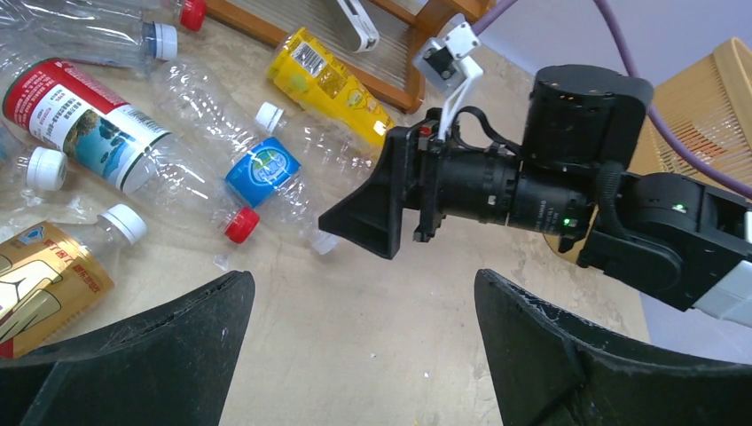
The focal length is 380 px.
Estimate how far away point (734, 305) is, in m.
0.226
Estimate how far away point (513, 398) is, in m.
0.106
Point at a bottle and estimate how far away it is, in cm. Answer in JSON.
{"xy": [58, 259], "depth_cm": 24.0}
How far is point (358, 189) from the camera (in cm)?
30.3
